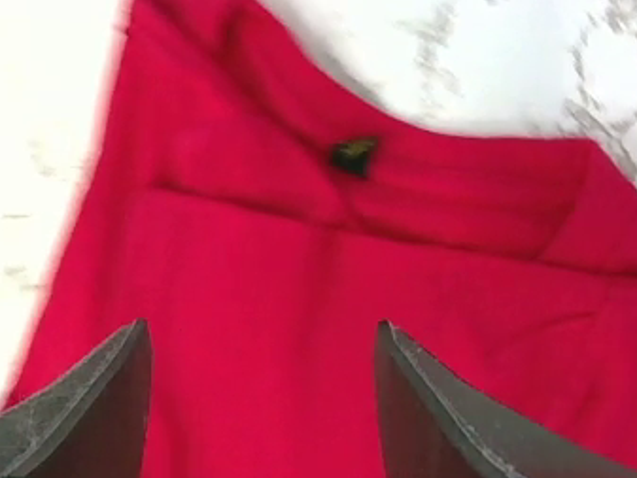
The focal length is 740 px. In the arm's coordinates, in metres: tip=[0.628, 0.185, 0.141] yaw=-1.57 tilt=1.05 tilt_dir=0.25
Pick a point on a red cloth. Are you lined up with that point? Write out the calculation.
Red cloth: at (513, 252)
Spot straight below the gripper: (395, 343)
Gap right in the picture: about 0.041 m
Gap up in the picture: about 0.030 m
Picture right, in the arm's axes = (cos(yaw), sin(yaw)) = (cos(-1.57), sin(-1.57)) = (0.001, -1.000)
Picture up, in the arm's axes = (-sin(yaw), cos(yaw)) = (1.000, 0.001)
Move = gap right * picture right + gap up * picture up = 0.041 * (0.001, -1.000) + 0.030 * (1.000, 0.001) = (0.030, -0.041) m
Target = tip + move = (0.628, 0.185) + (0.030, -0.041) = (0.658, 0.144) m
Distance to move = sqrt(0.030^2 + (-0.041)^2) = 0.051 m
Lined up (within 0.02 m)? 0.051 >= 0.02, so no
